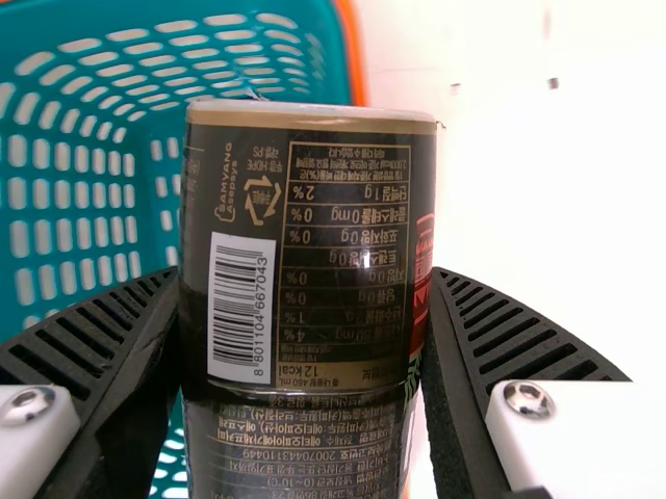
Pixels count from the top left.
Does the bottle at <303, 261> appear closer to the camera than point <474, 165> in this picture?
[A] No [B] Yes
B
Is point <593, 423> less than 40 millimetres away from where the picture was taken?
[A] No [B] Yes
A
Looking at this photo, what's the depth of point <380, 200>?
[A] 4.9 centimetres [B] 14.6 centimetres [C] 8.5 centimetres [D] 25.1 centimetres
C
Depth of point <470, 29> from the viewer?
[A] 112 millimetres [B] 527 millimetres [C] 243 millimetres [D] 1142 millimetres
C
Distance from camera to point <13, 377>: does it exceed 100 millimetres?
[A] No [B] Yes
A
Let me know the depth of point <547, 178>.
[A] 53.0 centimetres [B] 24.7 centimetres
B
